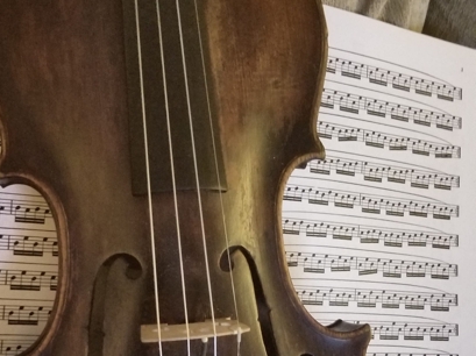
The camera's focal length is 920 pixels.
Input: The length of the violin bridge is what? Tell me briefly.
Output: Somewhere around 4.2 cm.
Input: Could you tell me how far apart the f-hole near (92, 340) and the violin bridge near (192, 330) really are? Tell me briefly.
Output: 4.0 cm
Input: camera to the violin bridge distance pls
Answer in a sentence.
Output: I'd say 35.9 cm.
